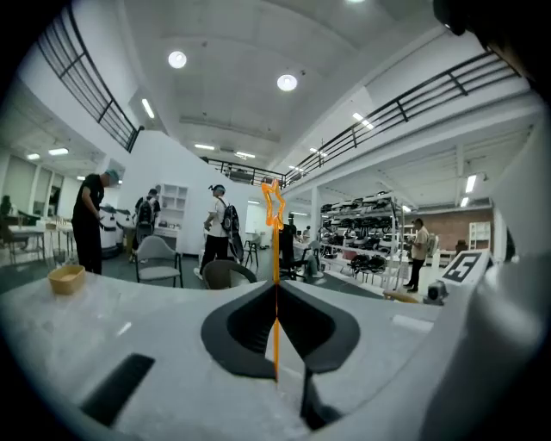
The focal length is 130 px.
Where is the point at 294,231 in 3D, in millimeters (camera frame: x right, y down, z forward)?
(337, 257, 2430)

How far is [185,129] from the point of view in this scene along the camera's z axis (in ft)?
15.997

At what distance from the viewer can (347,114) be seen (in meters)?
3.485

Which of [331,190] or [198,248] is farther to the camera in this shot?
[331,190]

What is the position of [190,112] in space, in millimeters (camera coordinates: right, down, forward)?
(-3578, -4421, 3979)

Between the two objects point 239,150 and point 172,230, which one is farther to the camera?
point 239,150

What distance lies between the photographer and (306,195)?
4.802 metres

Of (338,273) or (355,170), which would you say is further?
(338,273)

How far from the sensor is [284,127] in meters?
5.196

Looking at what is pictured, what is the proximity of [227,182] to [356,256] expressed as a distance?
150.93 inches

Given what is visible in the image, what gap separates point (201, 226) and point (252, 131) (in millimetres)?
5075

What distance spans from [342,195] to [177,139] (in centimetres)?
754.3

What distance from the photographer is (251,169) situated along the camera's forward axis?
5876mm

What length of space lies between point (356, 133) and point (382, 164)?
1.225 m

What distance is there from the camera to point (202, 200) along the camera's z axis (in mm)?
3219

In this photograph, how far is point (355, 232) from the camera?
264.3 centimetres

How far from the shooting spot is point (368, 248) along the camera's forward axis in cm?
216.9
